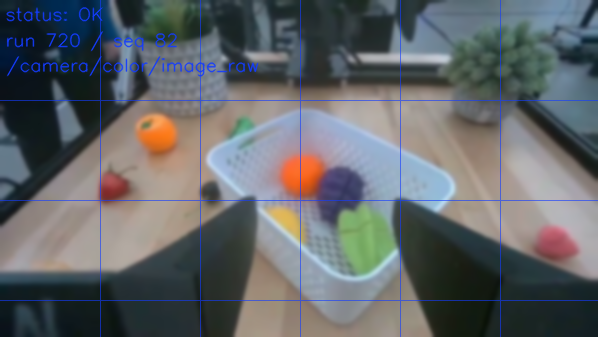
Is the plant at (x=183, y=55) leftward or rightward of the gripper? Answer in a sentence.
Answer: Relative to the gripper, the plant at (x=183, y=55) is on the left.
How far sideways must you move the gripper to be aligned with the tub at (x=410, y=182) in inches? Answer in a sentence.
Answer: Taken left-right from the claw, the tub at (x=410, y=182) is located 3.9 inches right.
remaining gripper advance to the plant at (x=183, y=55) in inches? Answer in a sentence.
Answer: Measured along the approach axis, the fingertips are short of the plant at (x=183, y=55) by 15.8 inches.
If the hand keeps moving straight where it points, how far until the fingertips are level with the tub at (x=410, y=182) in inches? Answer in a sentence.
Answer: The fingertips would come level with the tub at (x=410, y=182) after a forward move of 6.8 inches.
